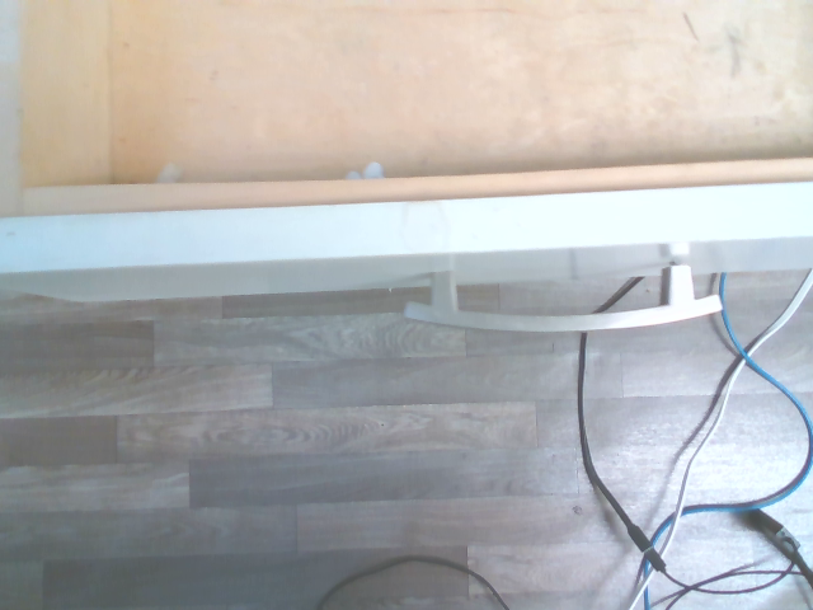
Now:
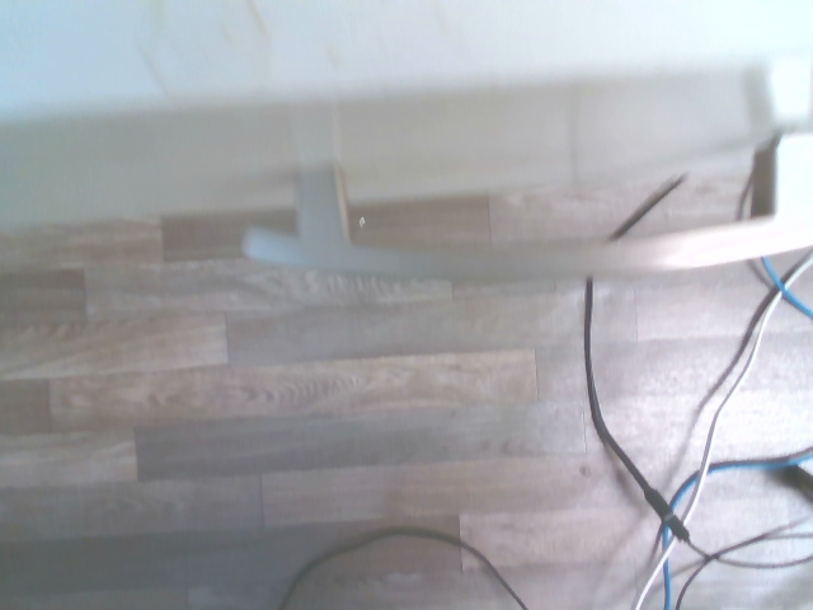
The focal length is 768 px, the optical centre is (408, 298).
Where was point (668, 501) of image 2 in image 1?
[649, 538]
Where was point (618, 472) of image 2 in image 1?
[605, 511]
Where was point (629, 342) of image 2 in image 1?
[616, 398]
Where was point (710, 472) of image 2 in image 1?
[684, 513]
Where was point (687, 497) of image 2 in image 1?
[665, 535]
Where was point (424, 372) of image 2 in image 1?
[440, 419]
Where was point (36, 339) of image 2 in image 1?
[108, 381]
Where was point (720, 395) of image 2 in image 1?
[693, 447]
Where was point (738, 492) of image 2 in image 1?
[709, 532]
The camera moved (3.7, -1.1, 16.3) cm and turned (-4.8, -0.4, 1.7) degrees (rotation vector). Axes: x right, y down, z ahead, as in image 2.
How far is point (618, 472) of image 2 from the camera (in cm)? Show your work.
Match in image 1: (605, 511)
Lens distortion: small
With the camera's turn undone = (605, 511) rotated by (4.8, 0.4, -1.7) degrees = (612, 438)
Shift in y = 438 - 472 = -34 px
Pixels from centre = 438 - 298 = 140 px
Depth = (focal length × move down - pixels from centre × move ahead) / shift = (768 × (-1.1) - 140 × 16.3) / (-34) = (-844.8 - 2282) / (-34) = -3126.8 / (-34) = 92.0 cm
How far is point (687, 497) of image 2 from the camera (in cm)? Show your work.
Match in image 1: (665, 535)
Lens distortion: small
With the camera's turn undone = (665, 535) rotated by (4.8, 0.4, -1.7) degrees = (671, 459)
Shift in y = 459 - 497 = -38 px
Pixels from centre = 459 - 298 = 161 px
Depth = (focal length × move down - pixels from centre × move ahead) / shift = (768 × (-1.1) - 161 × 16.3) / (-38) = (-844.8 - 2624.3) / (-38) = -3469.1 / (-38) = 91.3 cm
